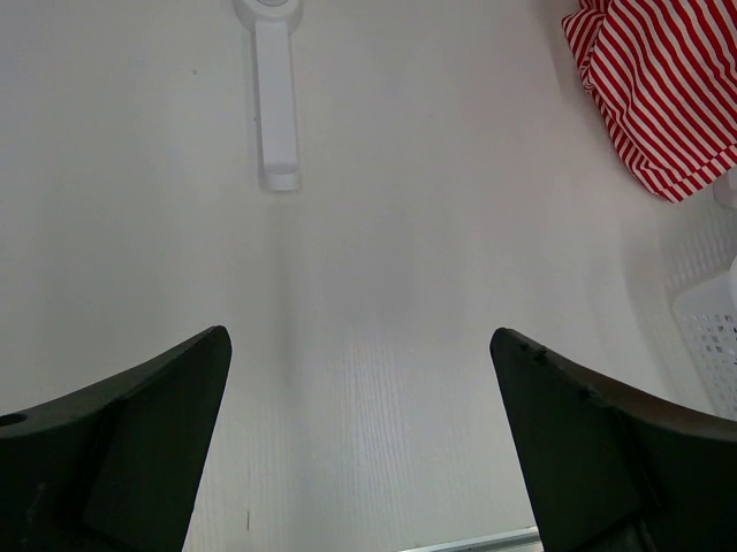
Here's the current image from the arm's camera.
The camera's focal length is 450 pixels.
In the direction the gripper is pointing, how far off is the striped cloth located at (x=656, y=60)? I'd say 34.3cm.
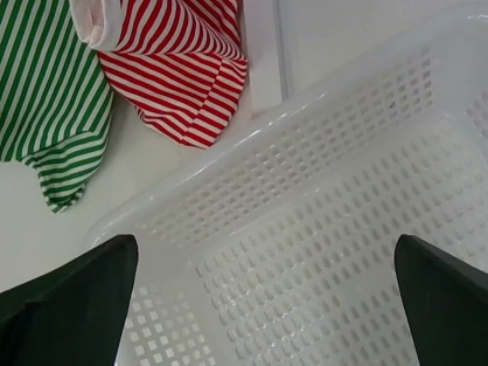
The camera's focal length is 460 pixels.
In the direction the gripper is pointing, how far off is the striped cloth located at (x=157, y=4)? I'd say 18.3cm.
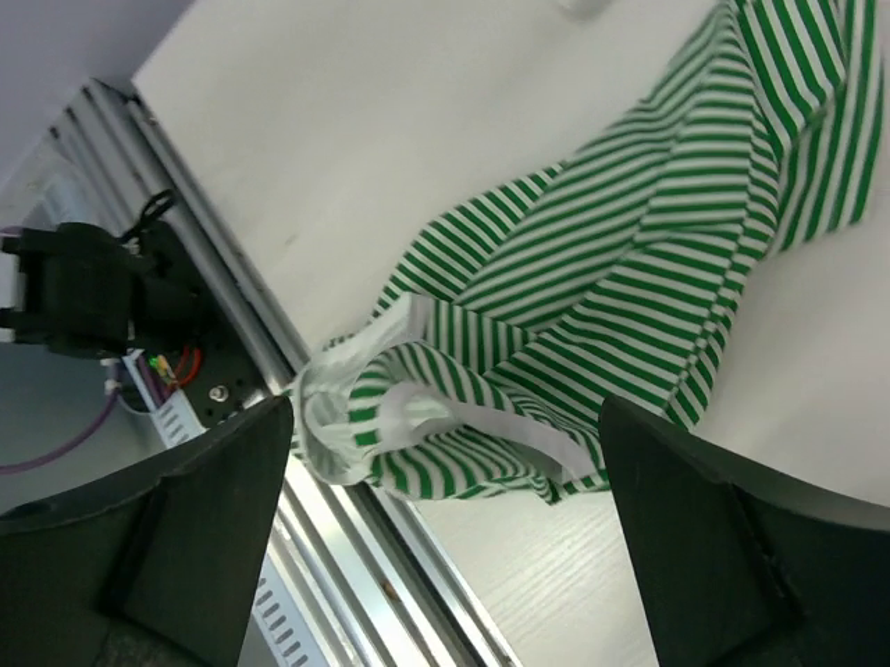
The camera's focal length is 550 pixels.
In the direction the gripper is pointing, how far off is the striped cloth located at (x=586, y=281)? I'd say 15.8cm.
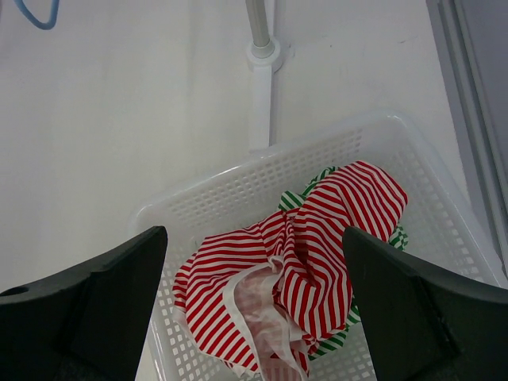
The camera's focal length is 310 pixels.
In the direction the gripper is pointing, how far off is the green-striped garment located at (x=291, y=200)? I'd say 16.2cm.
